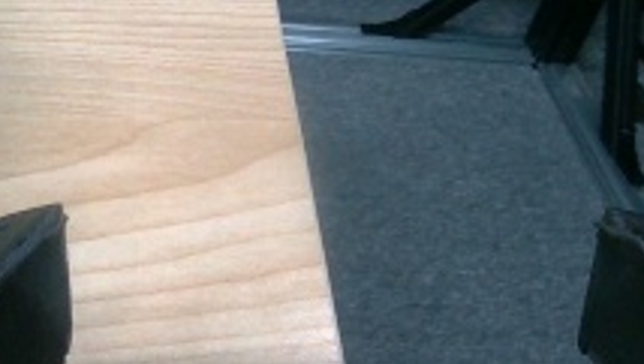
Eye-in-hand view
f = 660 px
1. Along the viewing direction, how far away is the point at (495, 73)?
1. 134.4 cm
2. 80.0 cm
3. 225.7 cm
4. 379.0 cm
1
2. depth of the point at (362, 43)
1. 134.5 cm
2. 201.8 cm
1
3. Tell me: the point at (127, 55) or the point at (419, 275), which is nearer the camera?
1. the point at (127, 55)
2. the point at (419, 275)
1
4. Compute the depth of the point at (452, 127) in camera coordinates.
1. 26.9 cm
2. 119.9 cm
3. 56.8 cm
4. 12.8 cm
2
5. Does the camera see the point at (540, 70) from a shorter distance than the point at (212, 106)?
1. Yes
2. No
2
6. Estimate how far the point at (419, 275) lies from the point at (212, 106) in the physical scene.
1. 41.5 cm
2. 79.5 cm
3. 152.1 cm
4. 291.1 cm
2
